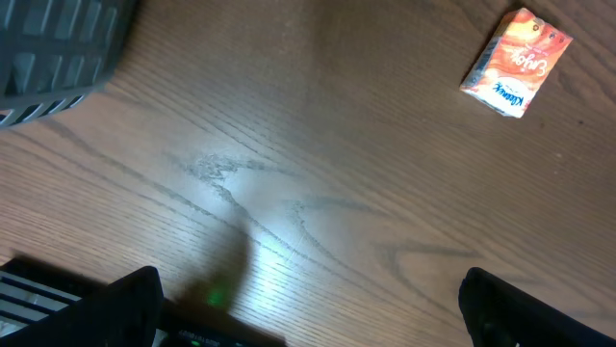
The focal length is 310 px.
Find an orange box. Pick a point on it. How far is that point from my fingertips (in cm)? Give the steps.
Where the fingertips would meet: at (306, 284), depth: about 9.5 cm
Orange box: at (526, 46), depth: about 25.2 cm
Ahead = object depth - fingertip depth = 25.2 - 9.5 = 15.7 cm
Right of the fingertips: about 17.8 cm
Down from the fingertips: about -13.7 cm
Straight-line distance = sqrt(ahead^2 + right^2 + down^2) = sqrt(15.7^2 + 17.8^2 + (-13.7)^2) = 27.4 cm
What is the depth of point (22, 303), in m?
0.319
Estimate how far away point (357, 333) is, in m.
0.365
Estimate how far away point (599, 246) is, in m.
0.340
